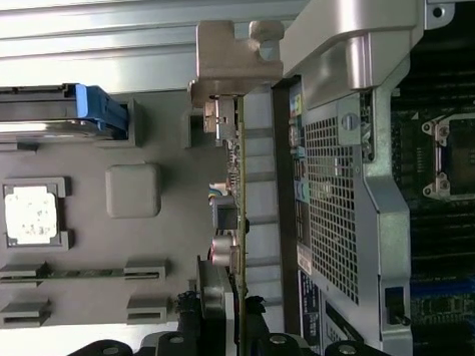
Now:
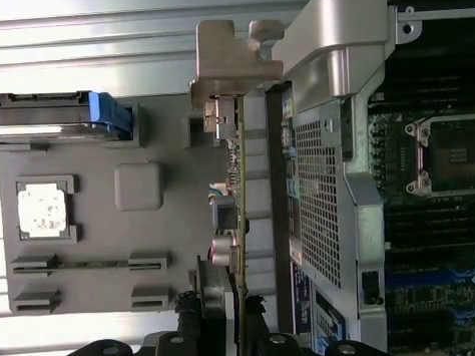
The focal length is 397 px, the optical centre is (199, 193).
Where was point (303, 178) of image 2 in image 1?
[313, 180]
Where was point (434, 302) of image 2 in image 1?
[452, 313]
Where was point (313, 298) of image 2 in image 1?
[322, 309]
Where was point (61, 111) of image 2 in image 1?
[45, 106]
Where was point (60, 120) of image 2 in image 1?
[44, 116]
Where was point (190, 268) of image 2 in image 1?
[191, 277]
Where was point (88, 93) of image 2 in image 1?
[75, 86]
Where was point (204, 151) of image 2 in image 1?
[205, 152]
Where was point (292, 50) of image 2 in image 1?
[303, 39]
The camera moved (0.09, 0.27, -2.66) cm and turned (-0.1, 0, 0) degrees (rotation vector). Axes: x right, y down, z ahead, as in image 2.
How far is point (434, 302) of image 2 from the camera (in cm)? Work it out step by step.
Same point in image 1: (452, 313)
Lens distortion: small
With the camera's turn undone = (452, 313) rotated by (0.1, 0, 0) degrees = (452, 312)
Parallax in x = 452 - 434 = 18 px
Pixels from centre = 452 - 199 = 253 px
Depth = (focal length × move right - pixels from centre × move ahead) / parallax = (397 × 0.09 - 253 × (-2.66)) / 18 = (35.73 - (-672.98)) / 18 = 708.71 / 18 = 39.4 cm
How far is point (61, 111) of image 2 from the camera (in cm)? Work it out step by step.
Same point in image 1: (45, 106)
Lens distortion: small
With the camera's turn undone = (45, 106) rotated by (0.1, 0, 0) degrees = (45, 105)
Parallax in x = 45 - 61 = -16 px
Pixels from centre = 45 - 199 = -154 px
Depth = (focal length × move right - pixels from centre × move ahead) / parallax = (397 × 0.09 - (-154) × (-2.66)) / (-16) = (35.73 - 409.64) / (-16) = -373.91 / (-16) = 23.4 cm
